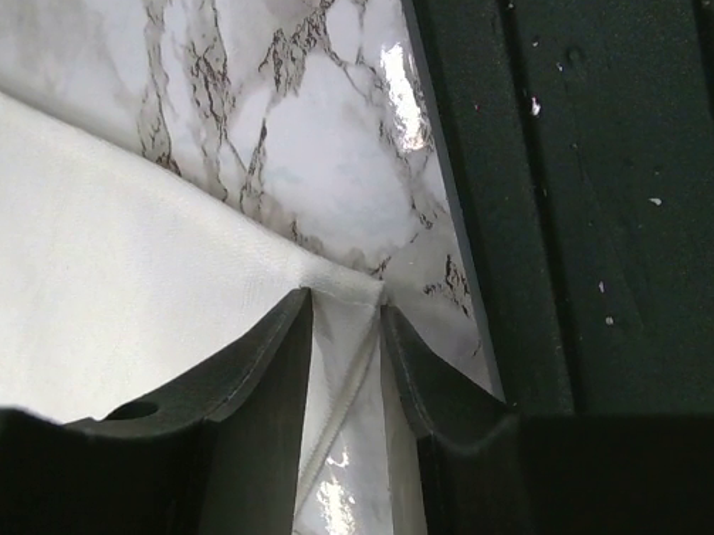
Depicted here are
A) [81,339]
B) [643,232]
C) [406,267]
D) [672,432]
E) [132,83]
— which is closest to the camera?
[672,432]

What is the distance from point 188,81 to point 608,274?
0.133m

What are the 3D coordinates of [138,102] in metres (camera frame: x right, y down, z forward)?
(-0.070, -0.053, 0.176)

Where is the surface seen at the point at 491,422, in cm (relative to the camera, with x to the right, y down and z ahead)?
(1.8, 2.1, 7.5)

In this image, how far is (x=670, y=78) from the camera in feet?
0.412

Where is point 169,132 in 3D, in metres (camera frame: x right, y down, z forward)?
(-0.059, -0.043, 0.174)

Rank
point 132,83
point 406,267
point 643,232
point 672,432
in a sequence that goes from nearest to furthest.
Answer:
1. point 672,432
2. point 643,232
3. point 406,267
4. point 132,83

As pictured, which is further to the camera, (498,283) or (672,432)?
(498,283)

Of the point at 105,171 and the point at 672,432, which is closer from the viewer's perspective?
the point at 672,432

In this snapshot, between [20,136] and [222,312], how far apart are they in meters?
0.098

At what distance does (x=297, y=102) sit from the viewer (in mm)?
158

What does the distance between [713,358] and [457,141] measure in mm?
81

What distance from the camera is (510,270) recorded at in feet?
0.478

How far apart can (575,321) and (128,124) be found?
0.486ft

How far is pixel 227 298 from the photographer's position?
0.175 m

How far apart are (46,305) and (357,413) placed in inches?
4.79

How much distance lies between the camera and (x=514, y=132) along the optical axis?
0.140 metres

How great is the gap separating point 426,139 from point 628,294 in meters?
0.064

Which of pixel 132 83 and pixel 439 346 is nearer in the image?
pixel 439 346

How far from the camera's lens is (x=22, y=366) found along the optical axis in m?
0.210

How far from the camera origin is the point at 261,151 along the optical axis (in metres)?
0.164

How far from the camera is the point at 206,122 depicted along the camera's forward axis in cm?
16.9

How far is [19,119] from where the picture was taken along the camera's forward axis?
0.631ft
